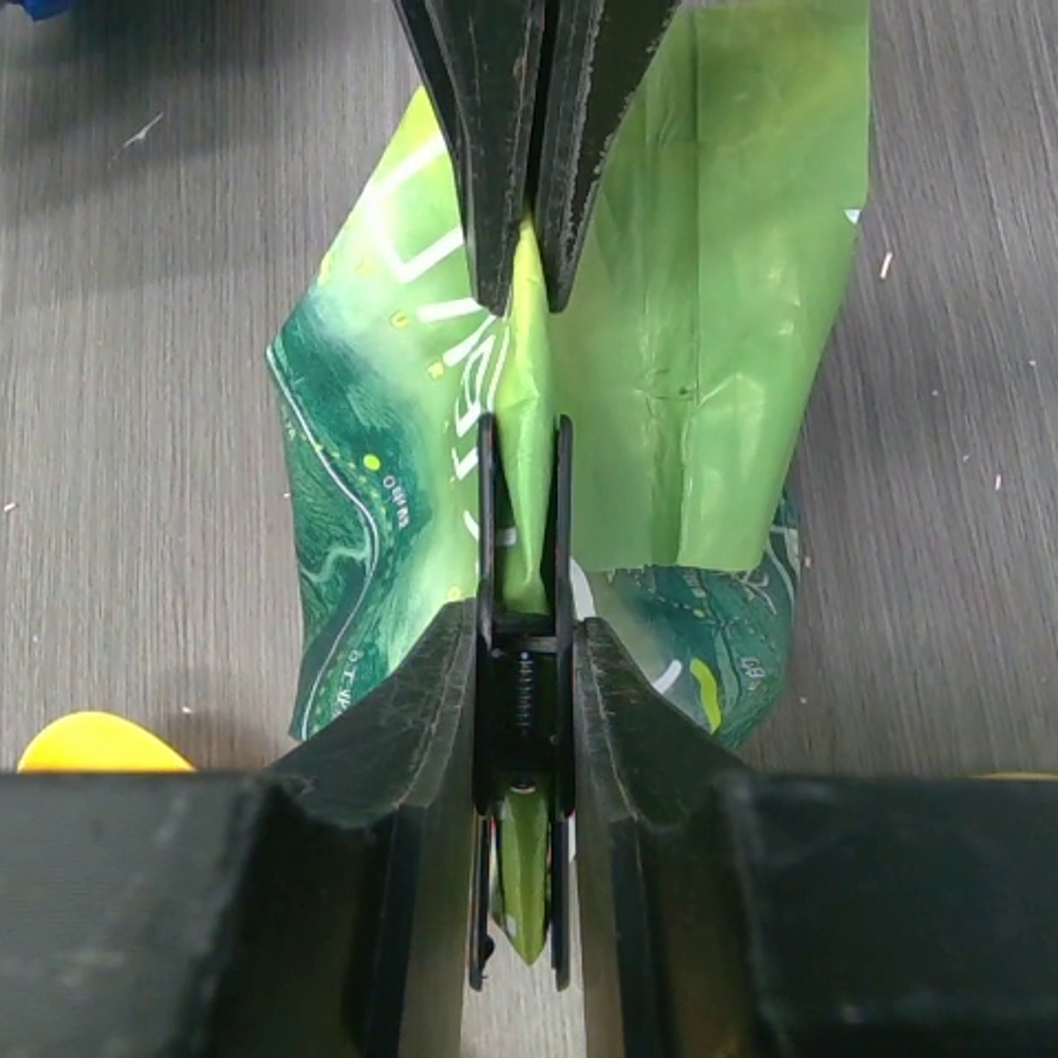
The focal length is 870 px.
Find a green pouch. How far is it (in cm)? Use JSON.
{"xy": [679, 362], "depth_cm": 18.7}
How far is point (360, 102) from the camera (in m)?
0.389
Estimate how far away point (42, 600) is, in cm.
36.5
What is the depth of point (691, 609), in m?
0.200
